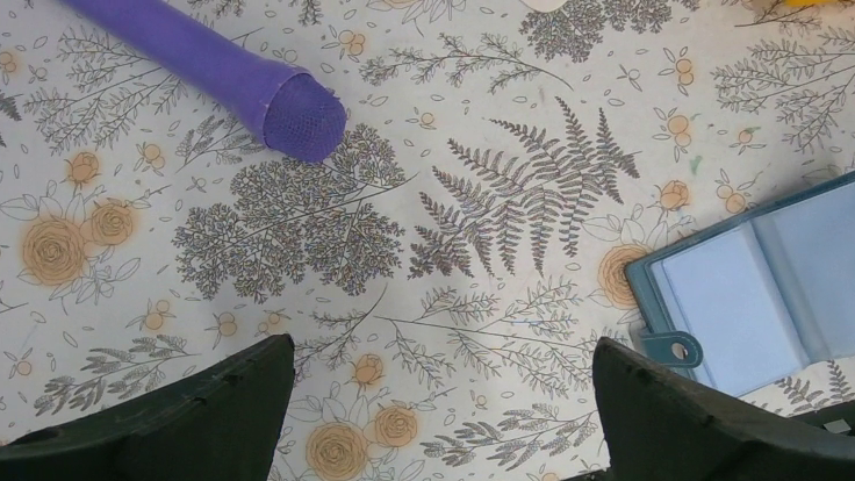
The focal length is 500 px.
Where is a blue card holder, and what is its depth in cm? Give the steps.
Pixel: (795, 287)
Opposite edges: (753, 209), (811, 363)
Apparent size = sqrt((811 - 753)**2 + (363 - 209)**2) = 165 px
Real size ~ 10.1 cm
Distance = focal length * real size / apparent size = 500 * 10.1 / 165 = 30.6 cm
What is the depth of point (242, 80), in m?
0.269
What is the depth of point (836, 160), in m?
0.309
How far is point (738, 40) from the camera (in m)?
0.308
